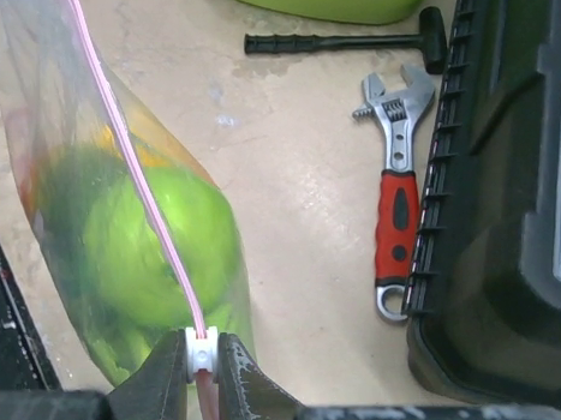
Say the depth of the surface at x=495, y=142. Roughly is fine. Reply in plain English. Answer: The surface at x=495, y=142 sits 32cm from the camera.
How much distance separates the camera from the surface at x=385, y=331? Roughly is fine. Reply in plain English. Answer: In camera coordinates, the surface at x=385, y=331 has a depth of 43cm.
What distance is the surface at x=65, y=161 from the camera at? Roughly is fine. Reply in plain English. Answer: Measured from the camera, the surface at x=65, y=161 is 21cm away.
The surface at x=368, y=41 is how far from the camera? Roughly is fine. Reply in plain English. Answer: The camera sees the surface at x=368, y=41 at a depth of 55cm.
Does the surface at x=358, y=244 sit beyond the 100cm mark from the camera? Return a boolean. Answer: false
